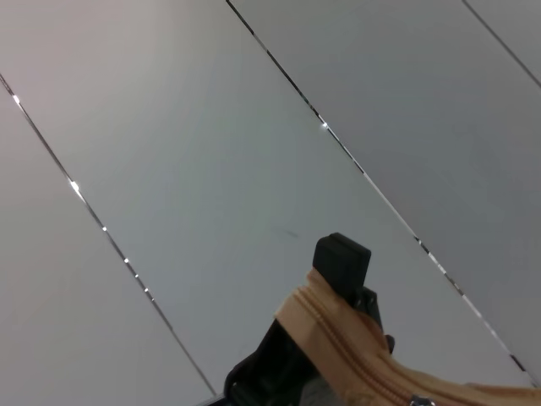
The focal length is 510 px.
Judge whether the surface at 12,336 lies more than 130 cm away from the camera.
A. Yes
B. No
Answer: B.
Find out if the surface at 117,357 is farther than 30 cm from the camera
A. Yes
B. No
Answer: A.
Checking: how far is the surface at 119,126 from my camera right now?
A. 82.3 cm
B. 172.1 cm
C. 39.3 cm
Answer: A.
What is the distance between the camera and the surface at 116,349?
A. 72.8 cm
B. 146.2 cm
Answer: A.
camera to the surface at 188,253 distance pls
A. 77.4 cm
B. 40.5 cm
C. 21.2 cm
D. 147.8 cm
Answer: A.
How far is the surface at 62,52 located from the surface at 119,126?
A. 10.6 cm
B. 16.5 cm
Answer: B.
How far apart are the surface at 187,207 and the surface at 117,357 in real space, point to point?
A. 62.1 cm
B. 100.7 cm
C. 38.3 cm
D. 23.7 cm
Answer: D.
Compute the depth of the surface at 62,52 in camera coordinates.
A. 85.2 cm
B. 15.1 cm
C. 47.8 cm
D. 26.8 cm
Answer: A.
